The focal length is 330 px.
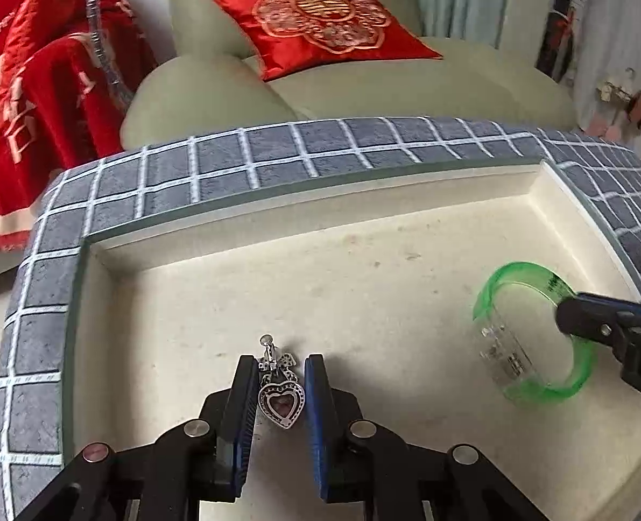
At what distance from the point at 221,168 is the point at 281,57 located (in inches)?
19.48

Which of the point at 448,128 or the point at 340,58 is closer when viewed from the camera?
the point at 448,128

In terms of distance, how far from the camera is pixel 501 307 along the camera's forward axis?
0.501 ft

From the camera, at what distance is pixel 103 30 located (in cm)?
61.0

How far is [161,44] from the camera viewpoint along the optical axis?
101.2 centimetres

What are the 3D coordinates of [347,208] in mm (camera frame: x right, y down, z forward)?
(14, -27, 173)

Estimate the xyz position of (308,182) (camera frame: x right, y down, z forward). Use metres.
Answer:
(-0.005, -0.038, 0.159)

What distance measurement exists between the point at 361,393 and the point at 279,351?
0.038 m

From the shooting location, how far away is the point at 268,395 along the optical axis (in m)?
0.117

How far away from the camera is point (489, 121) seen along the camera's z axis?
277 millimetres

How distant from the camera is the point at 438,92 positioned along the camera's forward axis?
1.718 ft

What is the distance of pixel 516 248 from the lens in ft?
0.587

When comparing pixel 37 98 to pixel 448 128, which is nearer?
pixel 448 128

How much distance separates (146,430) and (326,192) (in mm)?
136

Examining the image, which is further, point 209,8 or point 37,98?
point 209,8

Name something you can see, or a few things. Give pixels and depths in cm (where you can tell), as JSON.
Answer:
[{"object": "shallow cream tray", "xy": [376, 256], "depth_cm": 16.9}, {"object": "bangle", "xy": [533, 337]}, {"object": "red cushion", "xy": [322, 20], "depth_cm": 58.0}, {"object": "silver heart pendant", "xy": [281, 402], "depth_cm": 11.7}]

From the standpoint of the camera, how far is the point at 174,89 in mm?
445

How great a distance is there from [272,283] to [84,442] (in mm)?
109
